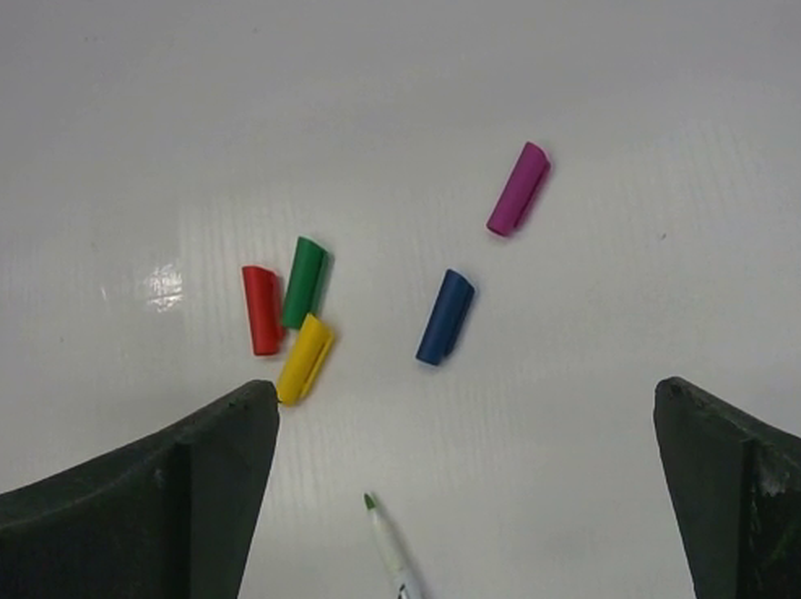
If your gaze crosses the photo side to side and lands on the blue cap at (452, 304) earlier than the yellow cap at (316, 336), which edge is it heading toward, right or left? left
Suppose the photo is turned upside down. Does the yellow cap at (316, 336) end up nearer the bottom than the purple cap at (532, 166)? no
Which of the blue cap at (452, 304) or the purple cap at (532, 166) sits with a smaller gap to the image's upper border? the purple cap
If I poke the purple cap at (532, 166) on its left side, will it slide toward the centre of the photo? no
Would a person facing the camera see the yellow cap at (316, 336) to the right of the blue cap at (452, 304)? yes
